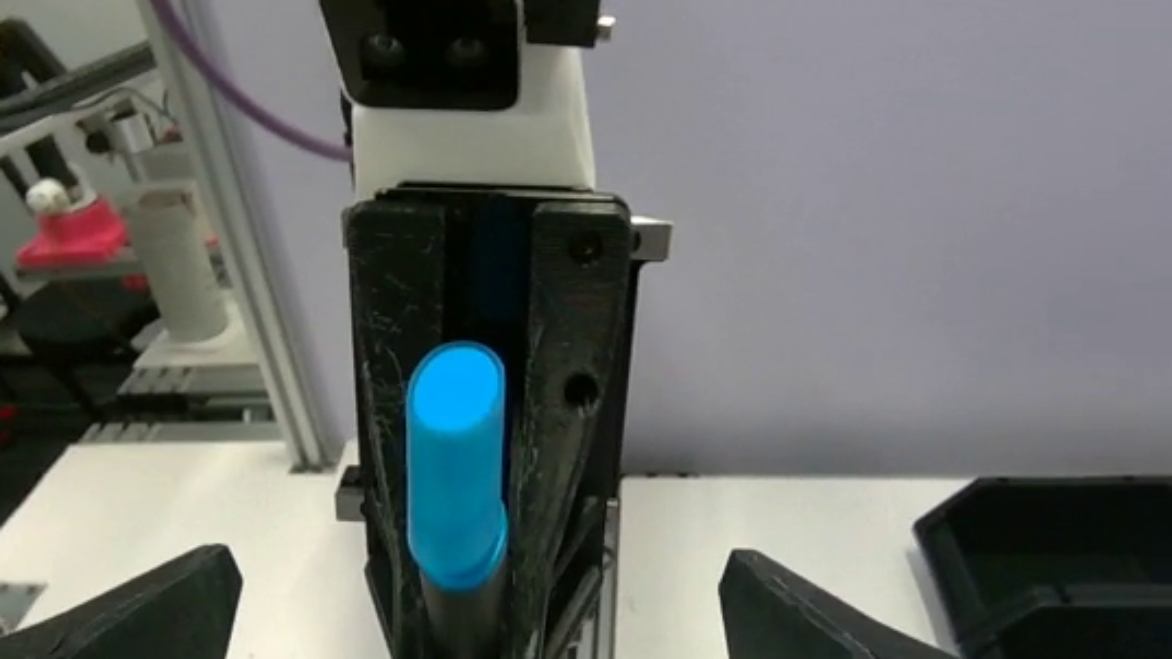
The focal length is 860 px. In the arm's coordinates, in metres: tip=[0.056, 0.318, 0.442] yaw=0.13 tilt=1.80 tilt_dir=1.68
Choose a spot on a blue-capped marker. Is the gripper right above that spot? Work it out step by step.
Blue-capped marker: at (457, 520)
Going straight down, the gripper lands at: (474, 568)
Gap right in the image ≈ -0.001 m
Gap up in the image ≈ -0.001 m
Image right, in the arm's axes = (cos(yaw), sin(yaw)) = (cos(0.13), sin(0.13)) = (0.992, 0.130)
Image up, in the arm's axes = (-sin(yaw), cos(yaw)) = (-0.130, 0.992)
Move = gap right · image right + gap up · image up = -0.001 · (0.992, 0.130) + (-0.001) · (-0.130, 0.992) = (-0.001, -0.001) m
New position = tip + move = (0.056, 0.318) + (-0.001, -0.001) = (0.055, 0.317) m
Distance to move = √((-0.001)² + (-0.001)²) = 0.001 m
Lined up (within 0.02 m)? 0.001 < 0.02, so yes
